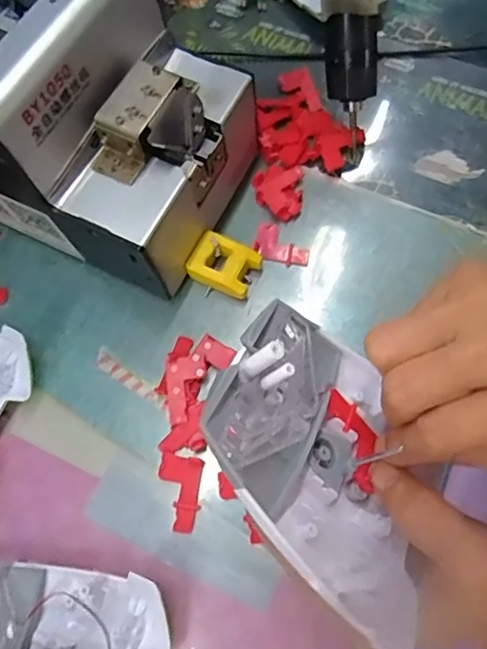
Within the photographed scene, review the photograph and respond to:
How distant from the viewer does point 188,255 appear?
33.3 centimetres

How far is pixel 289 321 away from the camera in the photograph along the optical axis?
220mm

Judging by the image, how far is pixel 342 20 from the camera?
30.8 centimetres

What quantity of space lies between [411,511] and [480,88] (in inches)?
12.57

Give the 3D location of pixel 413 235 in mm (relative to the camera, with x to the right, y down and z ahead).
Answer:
(113, -60, 344)

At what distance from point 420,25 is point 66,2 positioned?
287 millimetres

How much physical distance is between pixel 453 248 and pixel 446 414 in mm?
186

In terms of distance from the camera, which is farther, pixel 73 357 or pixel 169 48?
pixel 73 357

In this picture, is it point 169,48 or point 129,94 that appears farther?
point 169,48

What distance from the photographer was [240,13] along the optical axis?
408mm

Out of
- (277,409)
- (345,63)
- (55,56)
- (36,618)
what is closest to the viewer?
(277,409)

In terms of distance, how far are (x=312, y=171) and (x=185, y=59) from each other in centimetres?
11.4

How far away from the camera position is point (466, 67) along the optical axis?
377mm

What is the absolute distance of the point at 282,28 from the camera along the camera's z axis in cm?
40.0

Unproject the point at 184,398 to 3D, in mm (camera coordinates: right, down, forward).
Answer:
(-32, 39, 312)

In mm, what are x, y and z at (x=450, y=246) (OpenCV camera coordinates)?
(135, -51, 339)

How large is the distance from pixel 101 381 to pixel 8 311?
76 millimetres

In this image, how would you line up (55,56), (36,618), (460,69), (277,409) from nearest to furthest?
1. (277,409)
2. (55,56)
3. (36,618)
4. (460,69)

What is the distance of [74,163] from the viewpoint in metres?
0.274

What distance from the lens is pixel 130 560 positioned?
0.300 meters

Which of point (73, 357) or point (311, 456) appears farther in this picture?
point (73, 357)

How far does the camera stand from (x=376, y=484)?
0.710 feet

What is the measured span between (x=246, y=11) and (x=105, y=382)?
1.012 ft
